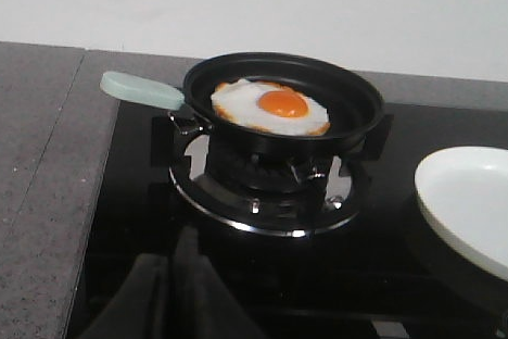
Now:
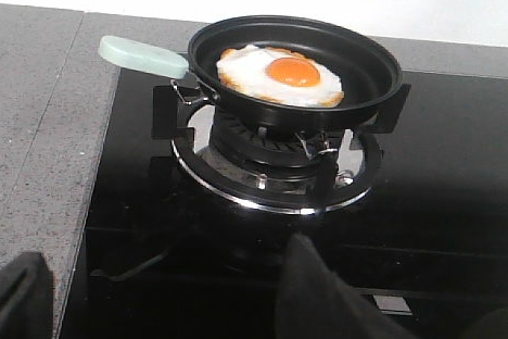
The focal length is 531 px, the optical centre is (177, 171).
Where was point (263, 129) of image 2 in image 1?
[255, 157]
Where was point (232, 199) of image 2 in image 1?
[227, 222]
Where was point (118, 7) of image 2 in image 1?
[118, 44]
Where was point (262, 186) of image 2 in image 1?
[255, 210]
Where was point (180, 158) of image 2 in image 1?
[177, 184]
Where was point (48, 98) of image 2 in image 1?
[51, 129]
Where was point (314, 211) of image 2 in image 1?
[304, 233]
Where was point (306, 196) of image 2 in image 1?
[297, 219]
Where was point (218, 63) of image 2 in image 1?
[212, 96]
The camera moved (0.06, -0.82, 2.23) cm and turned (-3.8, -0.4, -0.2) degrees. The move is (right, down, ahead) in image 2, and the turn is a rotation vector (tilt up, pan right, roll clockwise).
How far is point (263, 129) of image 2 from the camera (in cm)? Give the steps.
Match in image 1: (255, 157)
Lens distortion: small
Without the rotation = (255, 157) rotated by (3.8, 0.4, 0.2) degrees = (259, 122)
Shift in y = 122 - 129 = -7 px, too small to triangulate
Depth by eye ≈ 41.1 cm
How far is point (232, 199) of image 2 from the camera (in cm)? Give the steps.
Match in image 1: (227, 222)
Lens distortion: small
Without the rotation = (227, 222) rotated by (3.8, 0.4, 0.2) degrees = (230, 187)
Shift in y = 187 - 199 = -12 px
Pixels from centre = 187 - 171 = 16 px
Depth = (focal length · move down - pixels from centre · move ahead) / shift = (531 · (-0.82) - 16 · 2.23) / (-12) = (-435.42 - 35.68) / (-12) = -471.1 / (-12) = 39.3 cm
